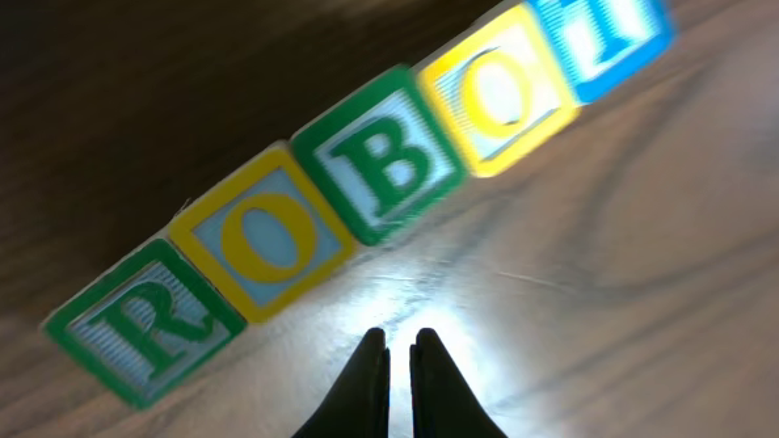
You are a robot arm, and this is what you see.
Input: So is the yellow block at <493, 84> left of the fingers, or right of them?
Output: right
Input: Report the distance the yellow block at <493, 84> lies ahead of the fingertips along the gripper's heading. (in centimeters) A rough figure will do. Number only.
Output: 3
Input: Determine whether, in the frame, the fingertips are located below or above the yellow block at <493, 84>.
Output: below
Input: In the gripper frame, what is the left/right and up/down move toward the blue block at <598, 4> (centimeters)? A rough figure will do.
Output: right by 5, then up by 7
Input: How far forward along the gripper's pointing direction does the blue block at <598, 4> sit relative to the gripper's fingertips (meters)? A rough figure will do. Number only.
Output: 0.04
